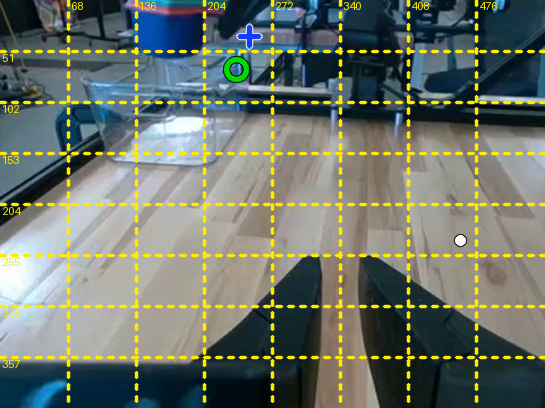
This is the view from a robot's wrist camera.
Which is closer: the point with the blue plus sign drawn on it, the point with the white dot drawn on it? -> The point with the white dot drawn on it
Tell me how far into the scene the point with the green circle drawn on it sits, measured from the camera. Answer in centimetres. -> 66.6 cm
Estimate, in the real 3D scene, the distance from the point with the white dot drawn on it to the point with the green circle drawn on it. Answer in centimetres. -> 42.8 cm
